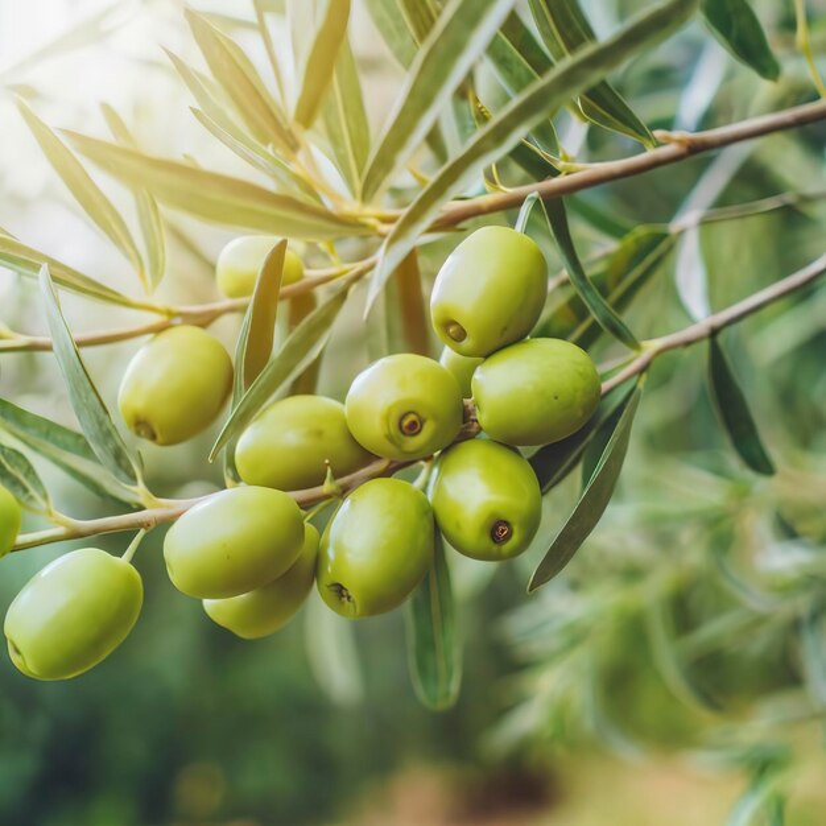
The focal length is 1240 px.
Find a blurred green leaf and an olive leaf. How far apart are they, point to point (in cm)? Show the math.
Blurred green leaf: pixel (217, 193), depth ≈ 19.3 cm
Olive leaf: pixel (85, 393), depth ≈ 21.1 cm
Gap across the image ≈ 4.0 cm
Depth gap = 21.1 - 19.3 = 1.8 cm
Total distance = √(gap across the image² + depth gap²) = √(4.0² + 1.8²) = 4.4 cm
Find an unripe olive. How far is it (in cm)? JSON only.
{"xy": [375, 548], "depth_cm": 20.0}
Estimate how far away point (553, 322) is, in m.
0.27
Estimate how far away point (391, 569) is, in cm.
20.1
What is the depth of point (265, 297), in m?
0.21
